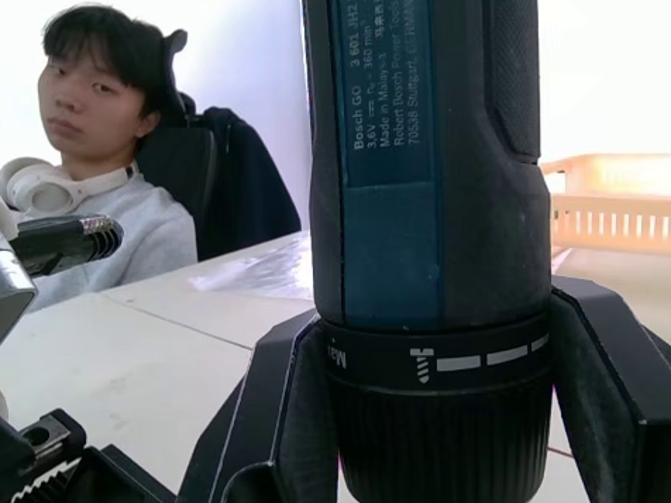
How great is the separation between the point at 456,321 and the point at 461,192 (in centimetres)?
1.8

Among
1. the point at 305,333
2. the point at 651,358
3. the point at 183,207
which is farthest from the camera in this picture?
the point at 183,207

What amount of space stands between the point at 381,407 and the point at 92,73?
3.137 feet

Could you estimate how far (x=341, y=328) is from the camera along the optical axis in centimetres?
8.1

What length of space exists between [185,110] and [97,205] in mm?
220

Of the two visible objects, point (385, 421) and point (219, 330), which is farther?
point (219, 330)

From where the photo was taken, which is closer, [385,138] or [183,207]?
[385,138]

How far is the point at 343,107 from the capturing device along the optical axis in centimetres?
7.6

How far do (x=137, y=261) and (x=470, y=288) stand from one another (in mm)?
805

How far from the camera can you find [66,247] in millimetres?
138

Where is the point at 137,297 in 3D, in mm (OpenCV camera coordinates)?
(-198, 48, 569)

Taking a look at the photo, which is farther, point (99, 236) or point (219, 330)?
point (219, 330)

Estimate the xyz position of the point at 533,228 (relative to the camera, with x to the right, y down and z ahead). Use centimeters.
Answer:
(2.8, -0.3, 7.7)

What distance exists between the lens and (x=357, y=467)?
8.6 centimetres

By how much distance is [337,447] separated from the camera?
0.089m

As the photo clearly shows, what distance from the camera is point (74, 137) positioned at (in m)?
0.925

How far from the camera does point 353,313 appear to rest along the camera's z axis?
79mm

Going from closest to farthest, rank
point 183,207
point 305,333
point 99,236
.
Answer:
point 305,333 < point 99,236 < point 183,207

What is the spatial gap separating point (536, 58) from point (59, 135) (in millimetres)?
981

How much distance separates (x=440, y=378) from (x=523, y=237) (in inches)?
0.91

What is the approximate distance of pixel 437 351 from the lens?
2.97 inches

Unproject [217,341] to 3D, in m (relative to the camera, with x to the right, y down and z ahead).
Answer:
(-0.093, 0.073, 0.444)

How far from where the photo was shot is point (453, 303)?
0.244ft
